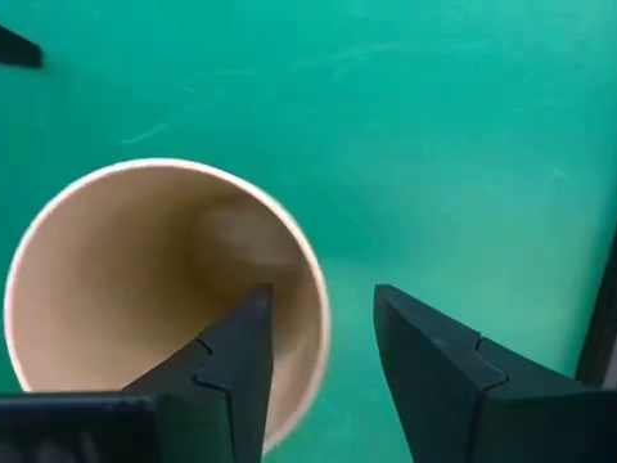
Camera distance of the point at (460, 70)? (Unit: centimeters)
22.1

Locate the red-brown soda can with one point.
Not visible.

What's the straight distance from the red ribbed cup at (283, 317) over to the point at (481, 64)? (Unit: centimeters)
Not visible.

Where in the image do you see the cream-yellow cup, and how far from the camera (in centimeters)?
(162, 290), 17.2 centimetres

